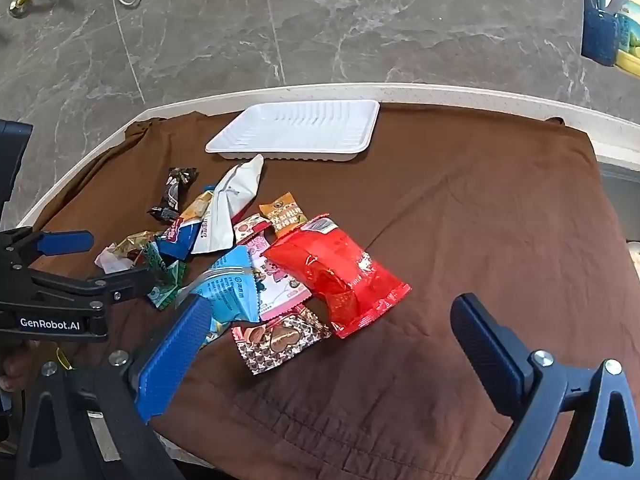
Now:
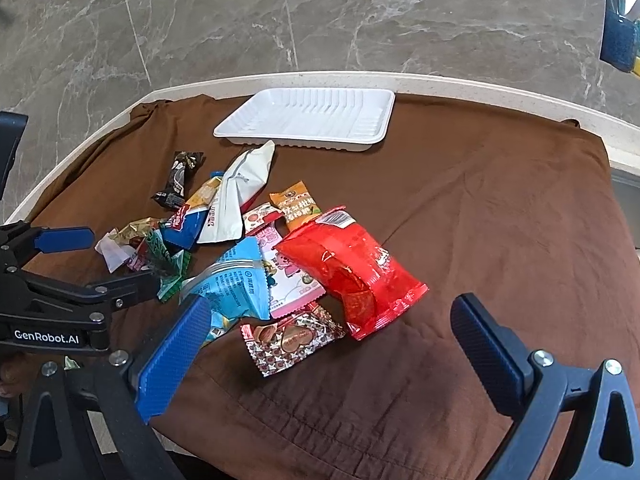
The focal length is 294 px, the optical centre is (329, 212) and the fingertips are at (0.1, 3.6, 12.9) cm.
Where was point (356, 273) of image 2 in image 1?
[338, 275]
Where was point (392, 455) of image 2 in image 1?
[380, 449]
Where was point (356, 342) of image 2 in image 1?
[340, 340]
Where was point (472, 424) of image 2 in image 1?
[459, 418]
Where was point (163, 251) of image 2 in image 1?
[159, 261]
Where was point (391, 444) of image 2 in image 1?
[378, 438]
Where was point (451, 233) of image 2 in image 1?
[435, 235]
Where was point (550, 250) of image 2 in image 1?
[537, 249]
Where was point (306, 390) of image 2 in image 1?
[296, 388]
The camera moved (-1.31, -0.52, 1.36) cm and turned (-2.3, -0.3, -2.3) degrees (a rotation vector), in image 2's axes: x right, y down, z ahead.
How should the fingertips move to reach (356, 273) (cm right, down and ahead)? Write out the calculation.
In image 1: (338, 275)
Lens distortion: small
Corrected for the turn = (338, 275) rotated by (2.3, 0.3, 2.3) degrees = (337, 263)
Shift in x = 337 - 356 = -19 px
Pixels from centre = 337 - 329 = 8 px
Depth = (focal length * move right - pixels from centre * move ahead) / shift = (294 * (-1.31) - 8 * 1.36) / (-19) = (-385.14 - 10.88) / (-19) = -396.02 / (-19) = 20.8 cm
Right of the camera = (x - centre x) * depth / focal length = (356 - 329) * 20.8 / 294 = 1.9 cm
Down from the camera = (y - centre y) * depth / focal length = (273 - 212) * 20.8 / 294 = 4.3 cm
From the fingertips = (right, down, depth) - fingertips = (1.9, 4.3, 20.8) - (0.1, 3.6, 12.9) = (1.8, 0.7, 7.9) cm
Between the fingers? no
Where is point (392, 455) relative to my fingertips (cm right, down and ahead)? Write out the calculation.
In image 1: (380, 449)
Lens distortion: too large to triangulate
Estimated depth: about 14.7 cm
Right of the camera: about 4.3 cm
Down from the camera: about 16.8 cm
From the fingertips = (right, down, depth) - fingertips = (4.3, 16.8, 14.7) - (0.1, 3.6, 12.9) = (4.2, 13.2, 1.8) cm
Between the fingers? no
